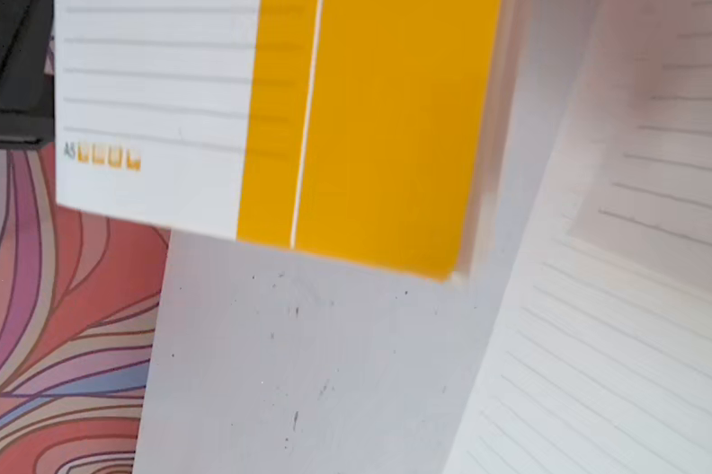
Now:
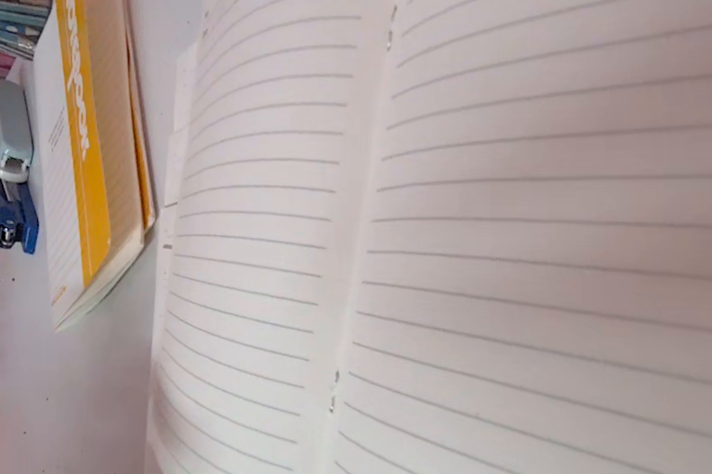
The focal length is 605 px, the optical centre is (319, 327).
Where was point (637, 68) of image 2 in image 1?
out of view
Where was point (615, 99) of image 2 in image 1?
out of view
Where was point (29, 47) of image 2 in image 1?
out of view
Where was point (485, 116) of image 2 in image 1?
out of view
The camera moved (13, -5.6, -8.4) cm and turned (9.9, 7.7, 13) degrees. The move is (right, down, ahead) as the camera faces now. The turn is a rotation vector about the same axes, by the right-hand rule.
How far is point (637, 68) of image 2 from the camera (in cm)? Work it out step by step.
Same point in image 1: out of view, so can't triangulate
Depth ~ 12.0 cm
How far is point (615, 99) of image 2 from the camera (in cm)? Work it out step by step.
Same point in image 1: out of view, so can't triangulate
Depth ~ 12.4 cm
